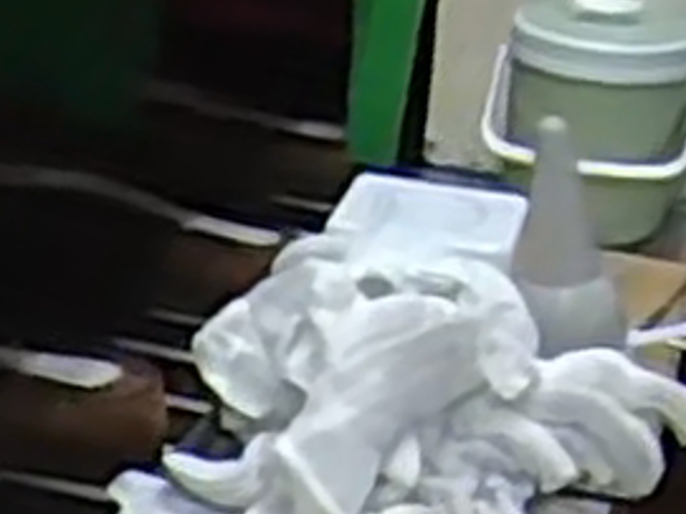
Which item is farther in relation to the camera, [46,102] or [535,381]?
[46,102]

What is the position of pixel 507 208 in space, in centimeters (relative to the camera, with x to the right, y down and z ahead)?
(10.1, -3.0, 114.1)

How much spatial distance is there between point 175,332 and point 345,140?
35.4 centimetres

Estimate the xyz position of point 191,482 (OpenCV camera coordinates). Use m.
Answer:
(-0.079, 0.118, 0.958)

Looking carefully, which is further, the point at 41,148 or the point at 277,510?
the point at 41,148

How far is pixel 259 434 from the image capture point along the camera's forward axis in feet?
3.164

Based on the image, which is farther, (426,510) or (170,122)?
(170,122)

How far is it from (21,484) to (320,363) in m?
0.251

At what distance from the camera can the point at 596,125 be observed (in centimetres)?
139.8

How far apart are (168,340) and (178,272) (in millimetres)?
50

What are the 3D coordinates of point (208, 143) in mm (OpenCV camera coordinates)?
(-116, -98, 1590)

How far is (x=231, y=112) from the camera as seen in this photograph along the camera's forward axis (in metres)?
1.585

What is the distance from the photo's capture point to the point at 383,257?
988 mm

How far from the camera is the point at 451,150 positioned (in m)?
1.585

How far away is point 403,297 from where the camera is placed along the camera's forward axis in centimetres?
95.8

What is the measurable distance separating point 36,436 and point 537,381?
1.019ft

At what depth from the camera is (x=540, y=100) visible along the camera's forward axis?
136.0 cm

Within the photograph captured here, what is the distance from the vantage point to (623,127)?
141.1 centimetres

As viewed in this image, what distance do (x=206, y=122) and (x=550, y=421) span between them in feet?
2.221

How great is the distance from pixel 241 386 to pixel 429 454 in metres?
0.105

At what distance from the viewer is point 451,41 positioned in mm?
1624
